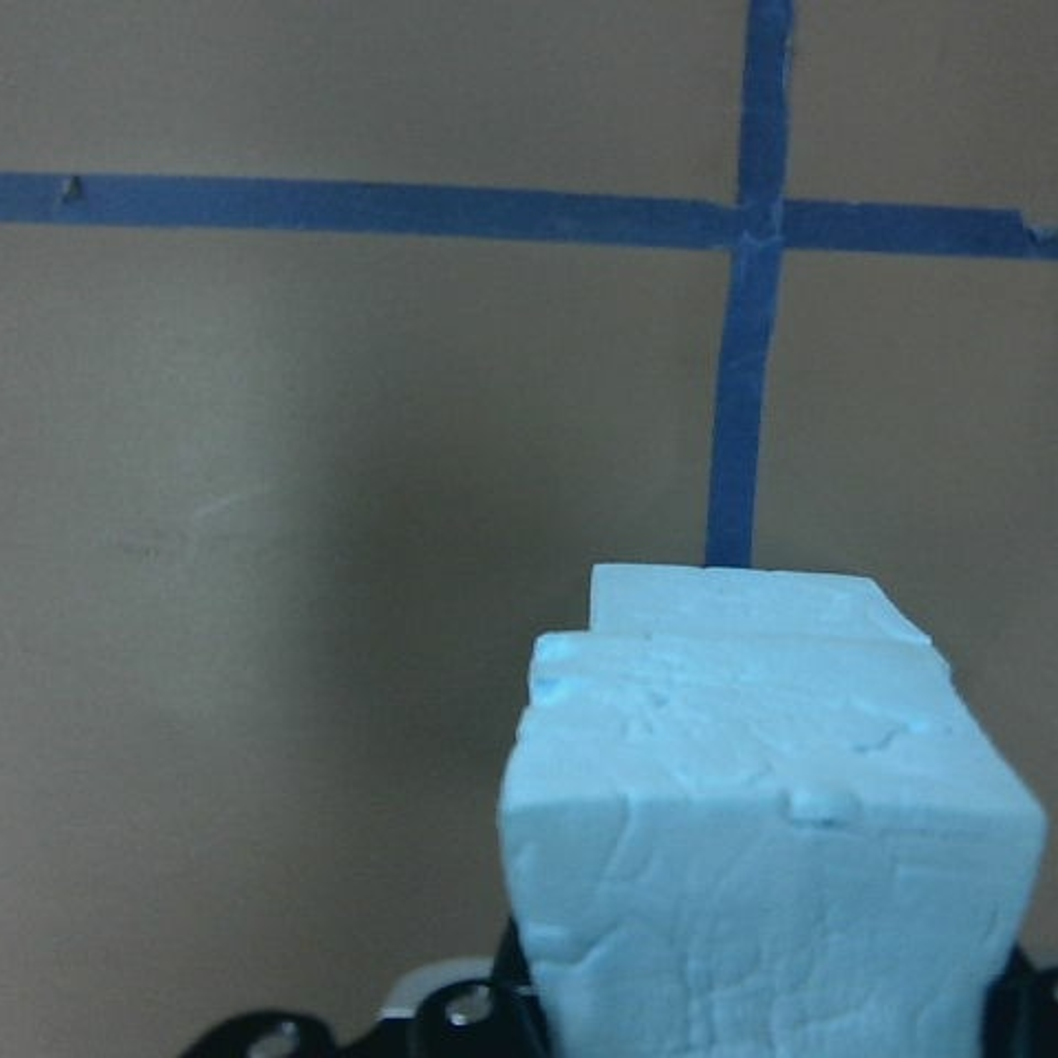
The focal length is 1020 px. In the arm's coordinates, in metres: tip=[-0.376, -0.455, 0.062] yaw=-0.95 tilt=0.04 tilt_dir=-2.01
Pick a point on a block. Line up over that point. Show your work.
Block: pixel (772, 847)
Where the gripper would land: (708, 738)
Error right in the picture ≈ 0.000 m
Error up in the picture ≈ 0.028 m, ignoring height (the point only appears below the landing spot because of the viewpoint)
Picture right, in the arm's axes = (cos(yaw), sin(yaw)) = (cos(-0.95), sin(-0.95)) = (0.582, -0.813)
Picture up, in the arm's axes = (-sin(yaw), cos(yaw)) = (0.813, 0.582)
Move = error right · picture right + error up · picture up = 0.000 · (0.582, -0.813) + 0.028 · (0.813, 0.582) = (0.023, 0.016) m
Target = tip + move = (-0.376, -0.455) + (0.023, 0.016) = (-0.353, -0.439) m
Distance to move = √(0.023² + 0.016²) = 0.028 m
Lined up before the move (within 0.02 m)? 0.028 ≥ 0.02, so no
